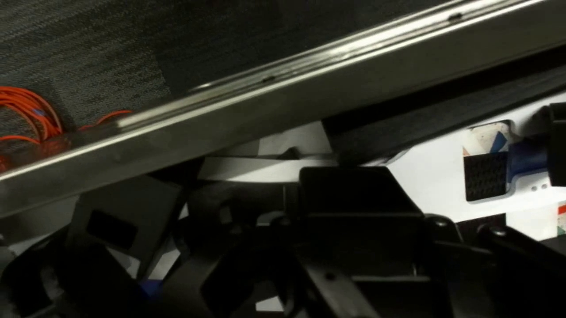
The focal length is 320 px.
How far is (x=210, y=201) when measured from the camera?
0.202 m

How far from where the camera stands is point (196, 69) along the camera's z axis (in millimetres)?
865

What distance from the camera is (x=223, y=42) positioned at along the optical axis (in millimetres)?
839

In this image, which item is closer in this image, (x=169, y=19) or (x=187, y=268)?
(x=187, y=268)

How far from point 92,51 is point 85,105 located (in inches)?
5.98

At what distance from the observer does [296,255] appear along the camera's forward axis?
0.096m

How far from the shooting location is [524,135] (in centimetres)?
18.4

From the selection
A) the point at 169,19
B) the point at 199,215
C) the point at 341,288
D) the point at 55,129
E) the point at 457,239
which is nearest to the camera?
the point at 341,288

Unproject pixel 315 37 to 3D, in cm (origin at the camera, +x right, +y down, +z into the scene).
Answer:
(8.0, -31.6, 83.1)

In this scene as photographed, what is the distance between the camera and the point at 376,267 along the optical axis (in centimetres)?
13.4

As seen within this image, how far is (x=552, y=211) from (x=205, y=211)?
0.708 ft

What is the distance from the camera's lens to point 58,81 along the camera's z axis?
0.884 metres

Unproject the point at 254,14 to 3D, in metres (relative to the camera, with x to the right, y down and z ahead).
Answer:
(-0.075, -0.368, 0.813)

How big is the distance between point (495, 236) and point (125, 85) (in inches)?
37.39

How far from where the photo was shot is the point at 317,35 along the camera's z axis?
82.8 cm

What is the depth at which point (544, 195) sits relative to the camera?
198mm

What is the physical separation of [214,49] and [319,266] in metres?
0.842

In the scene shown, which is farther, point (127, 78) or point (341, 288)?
point (127, 78)

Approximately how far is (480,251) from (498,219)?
126 mm

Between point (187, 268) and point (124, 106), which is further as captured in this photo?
point (124, 106)

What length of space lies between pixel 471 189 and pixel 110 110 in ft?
3.102

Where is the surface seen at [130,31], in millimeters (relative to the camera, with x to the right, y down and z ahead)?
(-395, -334, 834)

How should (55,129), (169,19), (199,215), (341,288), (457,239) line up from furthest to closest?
(55,129)
(169,19)
(199,215)
(457,239)
(341,288)
